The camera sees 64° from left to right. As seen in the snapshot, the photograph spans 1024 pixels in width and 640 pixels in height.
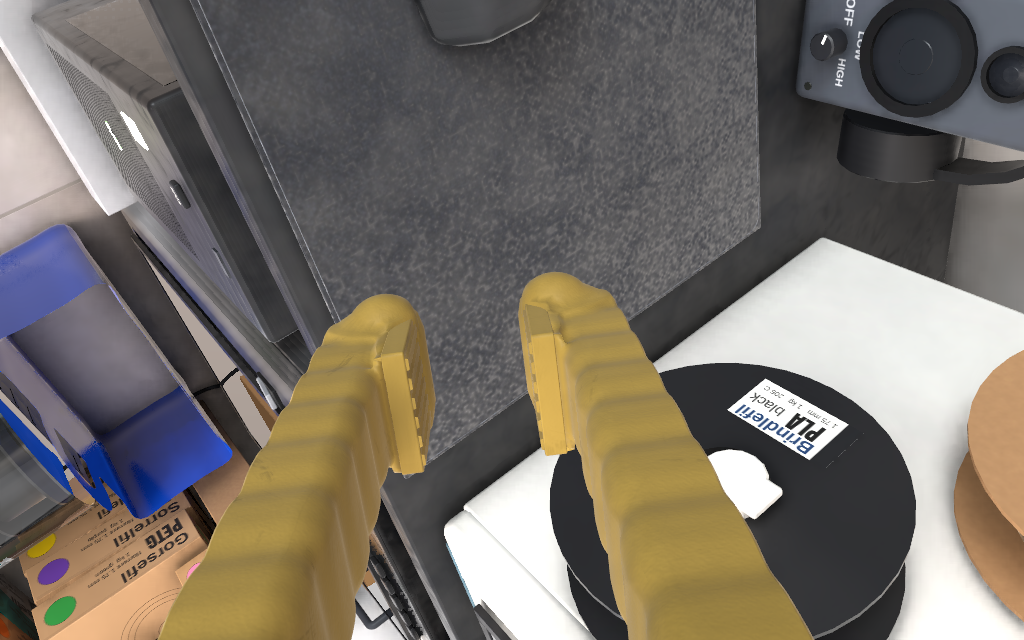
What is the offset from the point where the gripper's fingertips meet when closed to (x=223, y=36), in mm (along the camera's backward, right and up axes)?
(-130, -118, 137)

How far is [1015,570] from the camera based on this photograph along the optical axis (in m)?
0.454

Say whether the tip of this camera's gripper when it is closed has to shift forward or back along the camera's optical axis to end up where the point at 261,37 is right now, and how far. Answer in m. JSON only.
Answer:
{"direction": "forward", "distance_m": 0.140}

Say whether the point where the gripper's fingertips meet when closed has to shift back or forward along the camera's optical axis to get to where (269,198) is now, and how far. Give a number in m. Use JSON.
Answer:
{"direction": "forward", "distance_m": 0.177}

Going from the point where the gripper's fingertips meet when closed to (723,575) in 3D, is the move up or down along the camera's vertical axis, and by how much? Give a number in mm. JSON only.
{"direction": "down", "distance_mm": 22}

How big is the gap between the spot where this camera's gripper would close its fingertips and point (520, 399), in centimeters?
35.9

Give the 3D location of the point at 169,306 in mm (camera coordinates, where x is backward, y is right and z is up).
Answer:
(-1174, -493, 19)

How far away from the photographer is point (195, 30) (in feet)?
1.175

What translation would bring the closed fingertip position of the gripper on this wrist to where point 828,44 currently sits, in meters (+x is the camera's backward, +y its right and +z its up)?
(-0.340, 0.232, 0.204)

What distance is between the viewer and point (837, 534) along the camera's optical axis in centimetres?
42.6

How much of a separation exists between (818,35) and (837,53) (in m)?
0.019

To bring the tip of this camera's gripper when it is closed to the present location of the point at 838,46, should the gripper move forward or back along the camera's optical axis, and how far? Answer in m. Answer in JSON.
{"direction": "forward", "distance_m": 0.341}

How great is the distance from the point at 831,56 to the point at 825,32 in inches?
0.67

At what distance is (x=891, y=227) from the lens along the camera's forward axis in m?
0.828

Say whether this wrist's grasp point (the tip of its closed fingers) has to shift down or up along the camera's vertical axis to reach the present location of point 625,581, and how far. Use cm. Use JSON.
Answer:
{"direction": "down", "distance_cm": 2.6}

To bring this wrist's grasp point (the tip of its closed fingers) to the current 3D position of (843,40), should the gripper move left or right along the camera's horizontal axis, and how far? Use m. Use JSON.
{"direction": "right", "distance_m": 0.244}

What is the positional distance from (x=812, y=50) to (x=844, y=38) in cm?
2.2

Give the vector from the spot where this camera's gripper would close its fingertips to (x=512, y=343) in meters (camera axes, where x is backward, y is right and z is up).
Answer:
(-0.323, 0.011, -0.005)

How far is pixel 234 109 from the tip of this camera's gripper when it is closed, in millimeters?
220

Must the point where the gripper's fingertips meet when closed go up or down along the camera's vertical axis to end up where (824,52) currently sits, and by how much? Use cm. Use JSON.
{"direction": "up", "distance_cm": 20.0}
